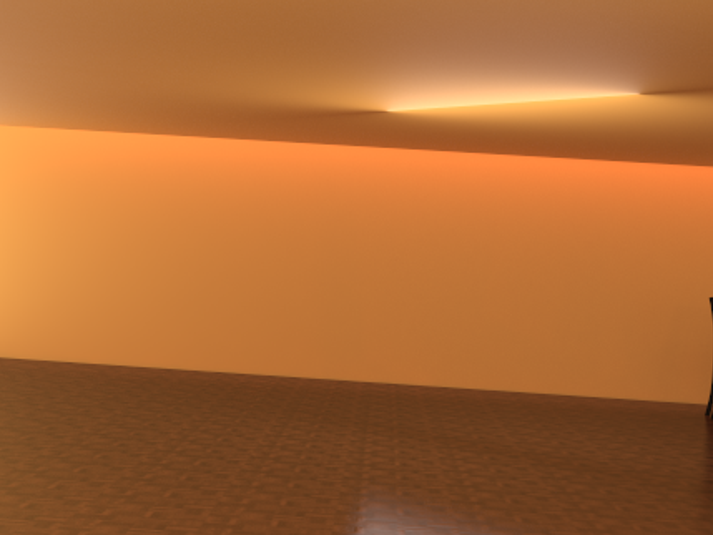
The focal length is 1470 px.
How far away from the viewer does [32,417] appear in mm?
7350

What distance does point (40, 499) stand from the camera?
16.5 ft

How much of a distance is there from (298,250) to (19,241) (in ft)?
6.92

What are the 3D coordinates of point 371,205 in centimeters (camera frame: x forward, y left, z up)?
(1098, -11, 46)

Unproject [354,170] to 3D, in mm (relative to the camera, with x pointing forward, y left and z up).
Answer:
(10984, 14, 724)

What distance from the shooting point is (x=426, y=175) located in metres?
11.0

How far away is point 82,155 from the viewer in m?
11.0

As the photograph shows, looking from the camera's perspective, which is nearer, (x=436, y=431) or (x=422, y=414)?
(x=436, y=431)

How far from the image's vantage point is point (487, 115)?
26.1 ft

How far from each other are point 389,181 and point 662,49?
224 inches

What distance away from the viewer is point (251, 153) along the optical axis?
1099cm

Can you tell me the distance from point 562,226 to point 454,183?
86 cm

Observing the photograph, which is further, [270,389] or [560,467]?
[270,389]

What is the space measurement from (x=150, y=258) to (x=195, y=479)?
17.9ft

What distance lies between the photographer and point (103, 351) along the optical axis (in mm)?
11023

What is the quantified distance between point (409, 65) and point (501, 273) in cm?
495

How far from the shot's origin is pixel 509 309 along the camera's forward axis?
10960 millimetres

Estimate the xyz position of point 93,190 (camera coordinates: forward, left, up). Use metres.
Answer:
(11.02, 1.97, 0.58)

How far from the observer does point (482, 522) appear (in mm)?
5155

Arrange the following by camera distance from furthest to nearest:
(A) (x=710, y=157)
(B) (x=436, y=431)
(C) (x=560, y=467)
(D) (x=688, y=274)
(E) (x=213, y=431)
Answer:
(D) (x=688, y=274) → (A) (x=710, y=157) → (B) (x=436, y=431) → (E) (x=213, y=431) → (C) (x=560, y=467)

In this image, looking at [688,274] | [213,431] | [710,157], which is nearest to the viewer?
[213,431]

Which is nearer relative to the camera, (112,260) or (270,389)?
(270,389)

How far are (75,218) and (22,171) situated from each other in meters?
0.54
